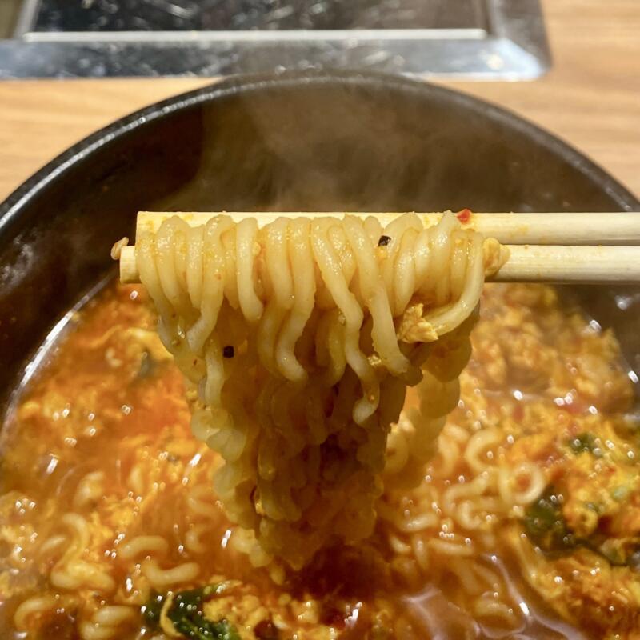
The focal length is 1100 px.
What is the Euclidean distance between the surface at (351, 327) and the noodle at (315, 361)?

20 mm

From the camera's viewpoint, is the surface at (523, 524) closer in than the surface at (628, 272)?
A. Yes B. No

B. No

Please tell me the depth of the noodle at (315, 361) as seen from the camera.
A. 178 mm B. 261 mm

B. 261 mm

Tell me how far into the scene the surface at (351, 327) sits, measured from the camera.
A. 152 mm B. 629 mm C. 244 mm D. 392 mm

C. 244 mm

